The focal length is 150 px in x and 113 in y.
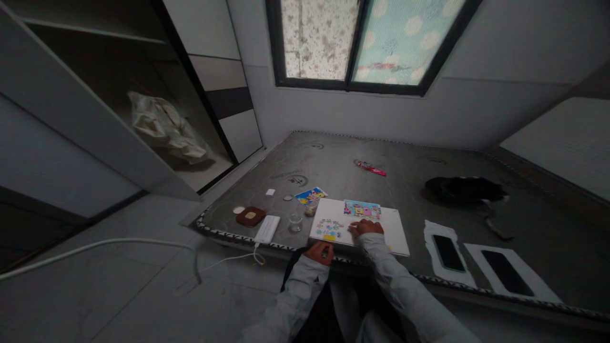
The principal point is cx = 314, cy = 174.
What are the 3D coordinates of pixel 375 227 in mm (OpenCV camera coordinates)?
(200, 231, 481)

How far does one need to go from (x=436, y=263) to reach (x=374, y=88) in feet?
5.39

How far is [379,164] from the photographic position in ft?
3.84

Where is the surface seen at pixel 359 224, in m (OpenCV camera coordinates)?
(0.154, 0.229, 0.503)

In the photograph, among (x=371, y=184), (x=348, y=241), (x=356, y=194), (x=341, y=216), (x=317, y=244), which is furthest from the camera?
(x=371, y=184)

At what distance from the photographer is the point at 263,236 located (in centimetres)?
62.4

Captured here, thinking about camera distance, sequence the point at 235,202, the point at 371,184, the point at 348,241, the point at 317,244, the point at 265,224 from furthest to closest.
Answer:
1. the point at 371,184
2. the point at 235,202
3. the point at 265,224
4. the point at 348,241
5. the point at 317,244

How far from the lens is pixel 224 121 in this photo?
1.22 m

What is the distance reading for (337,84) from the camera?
1.33m

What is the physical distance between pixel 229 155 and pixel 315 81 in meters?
1.26

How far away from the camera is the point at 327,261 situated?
42.7cm

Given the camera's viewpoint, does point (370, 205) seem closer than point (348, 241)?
No

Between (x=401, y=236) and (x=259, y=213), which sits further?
(x=259, y=213)

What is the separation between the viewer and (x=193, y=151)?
1.24 metres

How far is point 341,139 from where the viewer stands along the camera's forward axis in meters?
1.54

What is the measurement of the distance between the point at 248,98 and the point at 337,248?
174.0 cm

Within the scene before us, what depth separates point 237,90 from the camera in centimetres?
123.4

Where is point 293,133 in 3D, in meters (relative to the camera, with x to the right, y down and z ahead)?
(-0.225, -0.565, 1.559)

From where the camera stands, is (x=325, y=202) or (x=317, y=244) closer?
(x=317, y=244)

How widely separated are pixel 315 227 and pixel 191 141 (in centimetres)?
129.1

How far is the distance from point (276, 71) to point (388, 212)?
1.73 metres

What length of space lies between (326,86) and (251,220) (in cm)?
156.3

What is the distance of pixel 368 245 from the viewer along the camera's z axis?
42.5 cm
